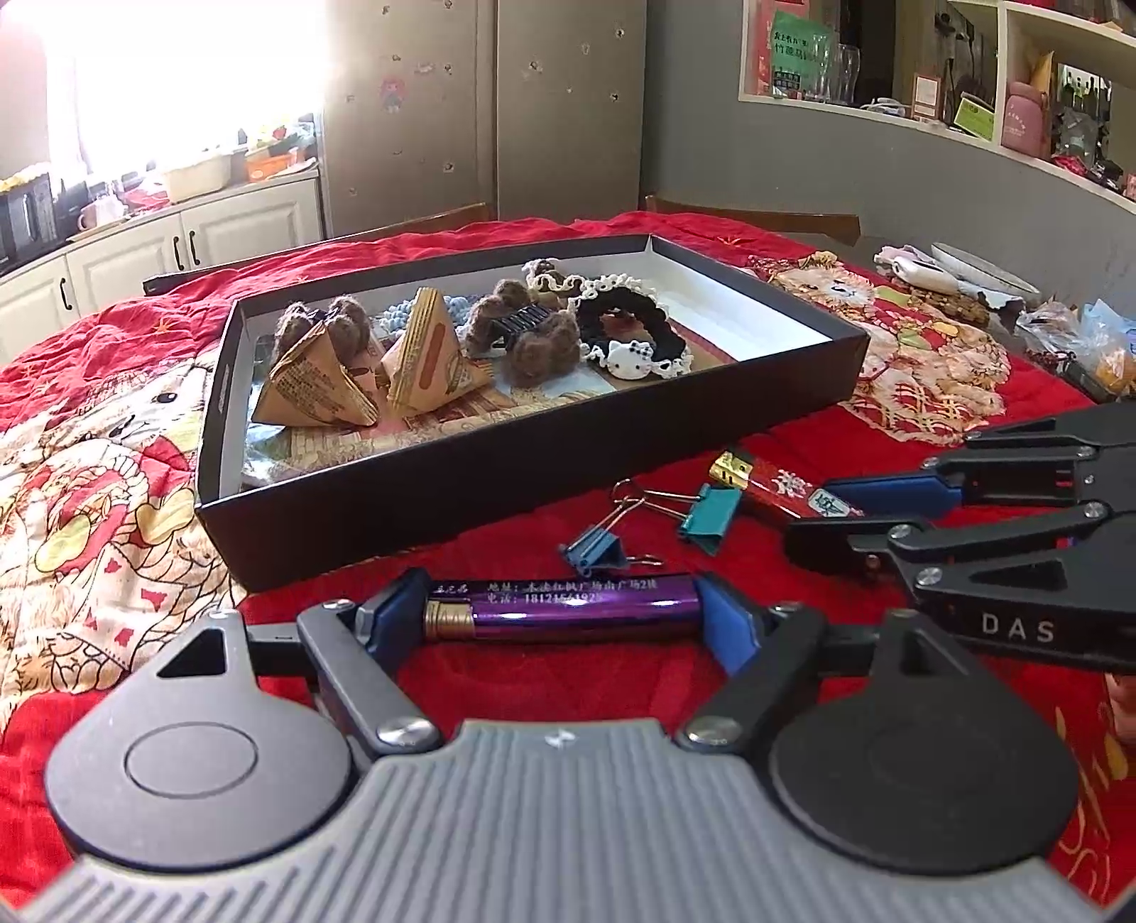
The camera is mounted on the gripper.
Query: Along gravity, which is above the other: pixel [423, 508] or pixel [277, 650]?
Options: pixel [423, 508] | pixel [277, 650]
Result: pixel [277, 650]
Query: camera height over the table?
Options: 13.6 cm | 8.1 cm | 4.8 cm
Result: 13.6 cm
